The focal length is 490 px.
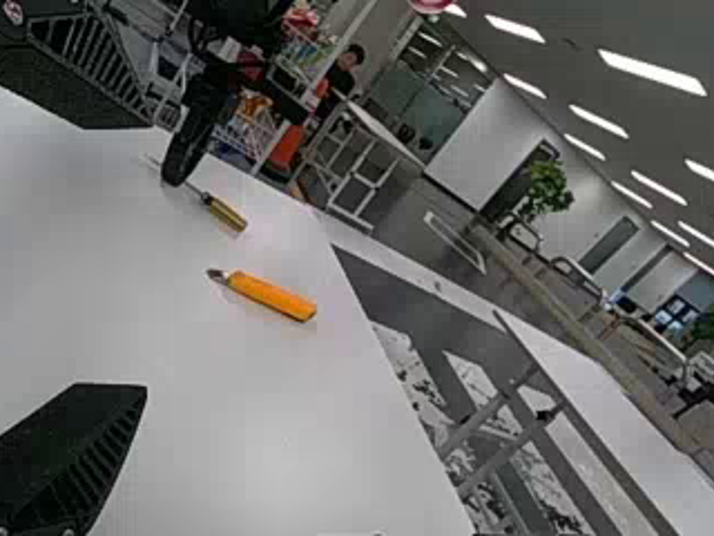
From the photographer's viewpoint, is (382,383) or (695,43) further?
(695,43)

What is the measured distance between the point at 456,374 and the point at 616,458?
6.237 ft

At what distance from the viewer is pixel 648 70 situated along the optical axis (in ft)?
15.192

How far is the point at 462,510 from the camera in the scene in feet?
1.737

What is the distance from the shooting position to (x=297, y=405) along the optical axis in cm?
49.1

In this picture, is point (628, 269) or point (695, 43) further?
point (628, 269)

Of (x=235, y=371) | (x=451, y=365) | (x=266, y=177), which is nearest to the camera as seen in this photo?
(x=235, y=371)

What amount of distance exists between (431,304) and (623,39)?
3256mm

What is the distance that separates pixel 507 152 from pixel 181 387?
7.922 m

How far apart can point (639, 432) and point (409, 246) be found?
11.222 ft

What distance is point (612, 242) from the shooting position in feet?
27.511

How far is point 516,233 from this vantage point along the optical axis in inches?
310.76

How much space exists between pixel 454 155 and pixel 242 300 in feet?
24.537

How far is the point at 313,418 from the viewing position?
0.490m

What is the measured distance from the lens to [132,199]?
60.0 centimetres

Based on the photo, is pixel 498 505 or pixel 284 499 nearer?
pixel 284 499

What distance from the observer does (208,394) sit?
0.422 metres

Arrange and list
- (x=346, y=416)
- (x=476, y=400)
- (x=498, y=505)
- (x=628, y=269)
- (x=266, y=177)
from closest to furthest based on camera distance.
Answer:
(x=346, y=416) → (x=498, y=505) → (x=476, y=400) → (x=266, y=177) → (x=628, y=269)

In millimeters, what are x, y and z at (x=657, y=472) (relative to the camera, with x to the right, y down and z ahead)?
(689, 471, 1144)

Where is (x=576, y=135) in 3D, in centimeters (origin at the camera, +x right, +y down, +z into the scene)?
(363.9, -220.8, 819.3)

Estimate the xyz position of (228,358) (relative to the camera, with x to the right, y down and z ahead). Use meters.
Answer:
(-0.129, 0.090, 0.479)

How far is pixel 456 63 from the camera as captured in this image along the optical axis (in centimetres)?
720.2

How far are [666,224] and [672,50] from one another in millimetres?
4951
